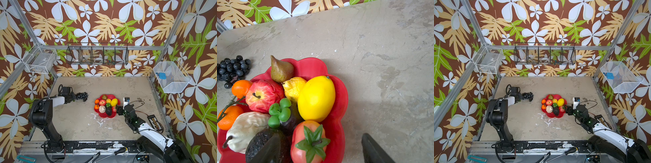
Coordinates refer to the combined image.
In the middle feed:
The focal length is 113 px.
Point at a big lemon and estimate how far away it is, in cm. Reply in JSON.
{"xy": [317, 98], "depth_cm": 18.1}
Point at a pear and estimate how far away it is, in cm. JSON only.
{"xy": [280, 70], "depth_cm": 23.9}
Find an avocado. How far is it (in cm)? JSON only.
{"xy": [258, 143], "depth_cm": 15.4}
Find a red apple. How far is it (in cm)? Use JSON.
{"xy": [262, 96], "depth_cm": 21.7}
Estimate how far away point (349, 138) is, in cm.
19.8
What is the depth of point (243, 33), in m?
0.564
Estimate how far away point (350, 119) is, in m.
0.214
